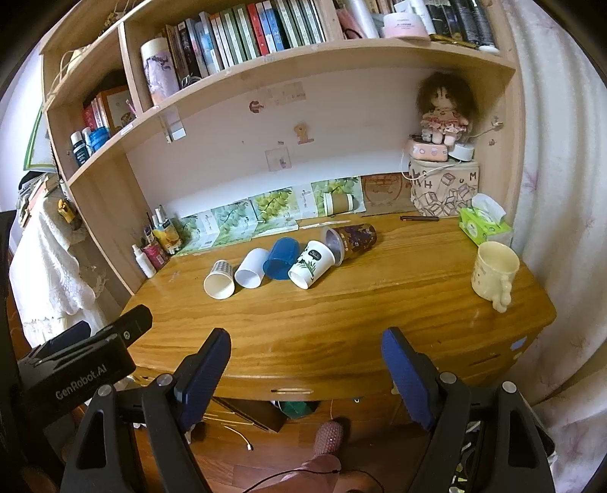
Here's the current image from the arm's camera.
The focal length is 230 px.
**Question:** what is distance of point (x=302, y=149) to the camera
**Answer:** 63.7 centimeters

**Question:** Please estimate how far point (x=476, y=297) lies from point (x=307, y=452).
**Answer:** 89.7 centimeters

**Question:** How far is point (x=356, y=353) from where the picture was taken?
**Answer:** 35.5 centimeters

